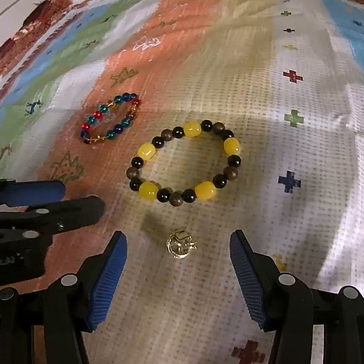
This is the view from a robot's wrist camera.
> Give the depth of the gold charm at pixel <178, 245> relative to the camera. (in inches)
Estimated at 5.6 in.
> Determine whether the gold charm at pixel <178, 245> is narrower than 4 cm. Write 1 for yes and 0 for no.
1
